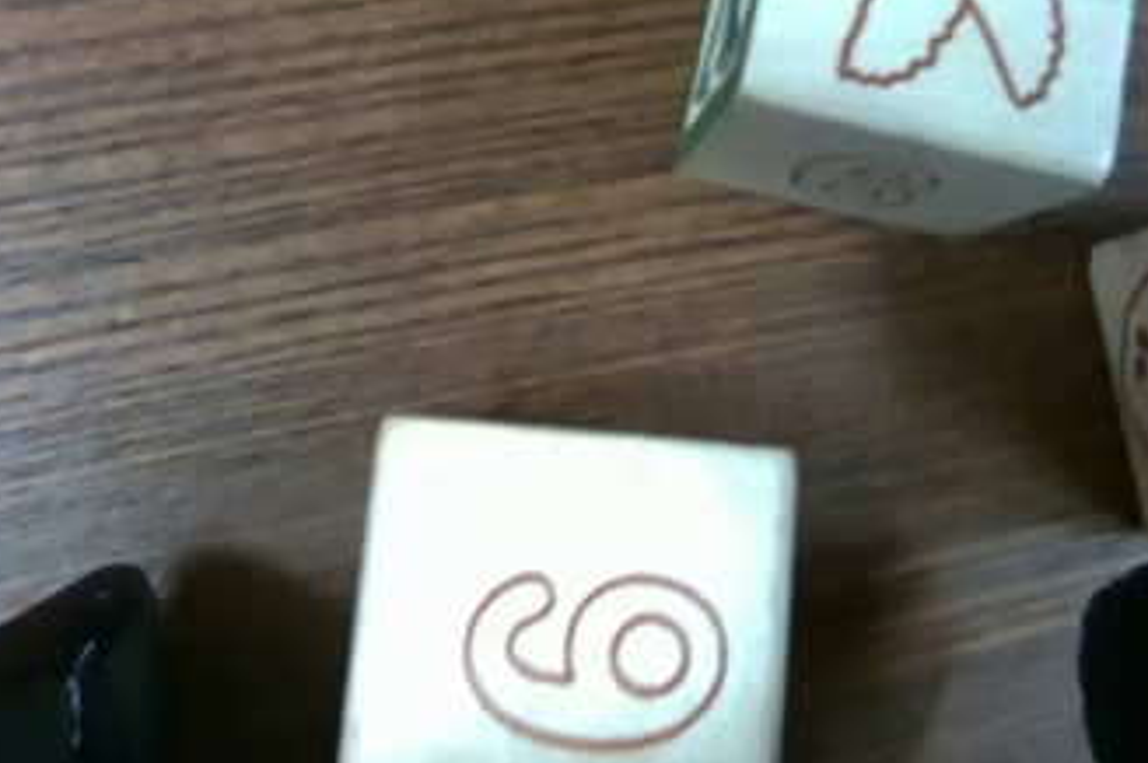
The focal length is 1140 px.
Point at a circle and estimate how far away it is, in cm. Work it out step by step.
Pixel: (866, 183)
Edge pixels: (792, 182), (939, 182)
Span in the image = 939 - 792 = 147 px
Physical span ≈ 1.4 cm
Distance = focal length × physical span / span in the image = 1140 × 1.4 / 147 = 10.9 cm
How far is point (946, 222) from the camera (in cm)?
11.2
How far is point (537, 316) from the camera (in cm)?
11.2
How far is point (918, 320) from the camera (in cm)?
11.7
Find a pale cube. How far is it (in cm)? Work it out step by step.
Pixel: (579, 554)
Edge pixels: (356, 631), (782, 664)
Span in the image = √((782 - 356)² + (664 - 631)²) = 427 px
Physical span ≈ 3.0 cm
Distance = focal length × physical span / span in the image = 1140 × 3.0 / 427 = 8.0 cm
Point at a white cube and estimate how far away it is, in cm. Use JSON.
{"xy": [918, 26], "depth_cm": 9.0}
